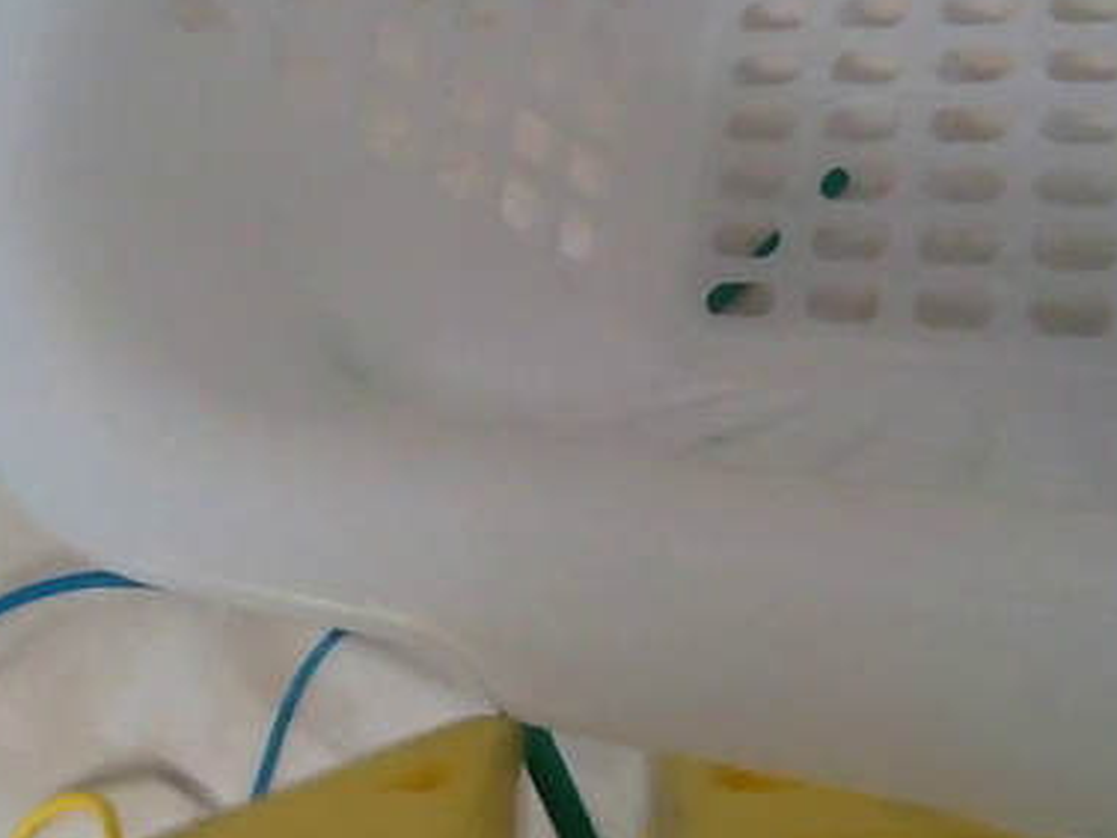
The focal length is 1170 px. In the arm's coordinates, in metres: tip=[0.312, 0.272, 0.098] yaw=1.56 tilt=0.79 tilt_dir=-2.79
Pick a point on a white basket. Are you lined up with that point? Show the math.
White basket: pixel (990, 4)
Going straight down, the gripper lands at: (778, 722)
Error right in the image ≈ 0.039 m
Error up in the image ≈ 0.106 m
Image right, in the arm's axes = (cos(yaw), sin(yaw)) = (cos(1.56), sin(1.56)) = (0.011, 1.000)
Image up, in the arm's axes = (-sin(yaw), cos(yaw)) = (-1.000, 0.011)
Move = error right × image right + error up × image up = 0.039 × (0.011, 1.000) + 0.106 × (-1.000, 0.011) = (-0.106, 0.040) m
New position = tip + move = (0.312, 0.272) + (-0.106, 0.040) = (0.206, 0.312) m
Distance to move = √((-0.106)² + 0.040²) = 0.113 m
Lined up (within 0.02 m)? 0.113 ≥ 0.02, so no
